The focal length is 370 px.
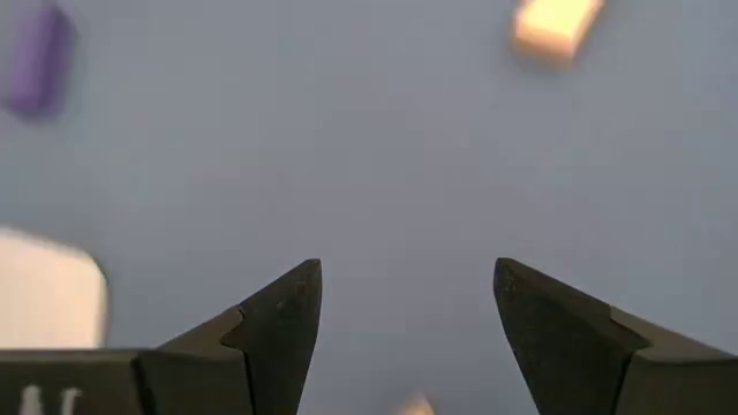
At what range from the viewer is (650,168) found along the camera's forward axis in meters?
0.16

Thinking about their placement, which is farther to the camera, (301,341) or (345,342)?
(345,342)

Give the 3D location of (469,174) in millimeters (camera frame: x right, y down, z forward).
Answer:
(47, -16, 175)

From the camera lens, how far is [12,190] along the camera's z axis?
221 mm

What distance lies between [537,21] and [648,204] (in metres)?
0.10

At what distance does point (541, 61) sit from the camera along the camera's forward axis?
185mm

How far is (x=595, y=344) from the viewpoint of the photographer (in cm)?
6.4

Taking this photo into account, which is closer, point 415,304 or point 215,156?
point 415,304

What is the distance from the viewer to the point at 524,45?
183mm

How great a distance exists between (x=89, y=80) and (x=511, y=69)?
0.26 m

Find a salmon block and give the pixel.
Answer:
(416,405)

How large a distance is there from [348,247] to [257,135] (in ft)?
0.27

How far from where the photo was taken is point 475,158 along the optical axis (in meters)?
0.18

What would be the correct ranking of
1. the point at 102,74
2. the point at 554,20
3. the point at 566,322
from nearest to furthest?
1. the point at 566,322
2. the point at 554,20
3. the point at 102,74

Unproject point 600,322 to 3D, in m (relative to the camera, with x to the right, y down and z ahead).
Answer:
(0.041, 0.020, 0.066)

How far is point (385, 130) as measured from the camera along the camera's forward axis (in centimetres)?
18.9

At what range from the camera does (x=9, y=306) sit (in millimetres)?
193

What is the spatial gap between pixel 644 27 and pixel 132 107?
28.3 cm
